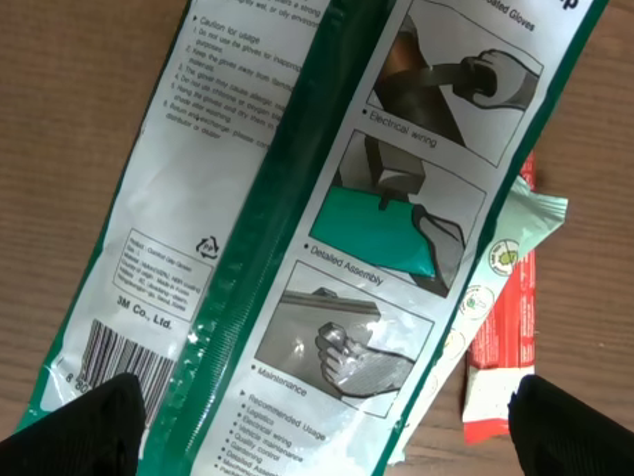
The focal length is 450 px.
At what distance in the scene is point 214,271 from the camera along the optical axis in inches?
6.19

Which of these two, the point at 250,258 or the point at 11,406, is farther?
the point at 11,406

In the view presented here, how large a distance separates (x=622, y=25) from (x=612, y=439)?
0.593ft

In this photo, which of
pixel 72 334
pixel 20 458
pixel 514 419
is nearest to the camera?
pixel 20 458

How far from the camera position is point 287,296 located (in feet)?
0.504

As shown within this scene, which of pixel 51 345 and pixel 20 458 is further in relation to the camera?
pixel 51 345

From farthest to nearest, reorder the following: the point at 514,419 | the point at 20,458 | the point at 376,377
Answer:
the point at 376,377 → the point at 514,419 → the point at 20,458

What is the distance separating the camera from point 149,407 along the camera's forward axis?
0.540 ft

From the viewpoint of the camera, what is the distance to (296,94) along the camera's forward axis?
0.490 ft

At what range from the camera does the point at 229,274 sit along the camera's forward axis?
0.513ft

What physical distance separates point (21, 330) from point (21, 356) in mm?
11

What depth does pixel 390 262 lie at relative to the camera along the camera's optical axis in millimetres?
148

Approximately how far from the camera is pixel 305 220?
0.151 m

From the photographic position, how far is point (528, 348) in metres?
0.182

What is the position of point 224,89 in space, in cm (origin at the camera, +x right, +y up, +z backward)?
(-3.2, 5.1, -15.5)

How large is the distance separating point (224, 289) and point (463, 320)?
0.086 m

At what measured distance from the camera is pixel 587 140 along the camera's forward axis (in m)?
0.184

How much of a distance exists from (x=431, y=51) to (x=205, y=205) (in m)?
0.091

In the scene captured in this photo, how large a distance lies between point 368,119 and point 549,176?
0.090m

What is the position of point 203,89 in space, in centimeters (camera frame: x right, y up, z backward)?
(-3.9, 5.2, -15.7)

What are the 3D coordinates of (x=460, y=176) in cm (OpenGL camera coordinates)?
(4.7, 2.0, -14.6)

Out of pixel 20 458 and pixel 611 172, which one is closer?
pixel 20 458
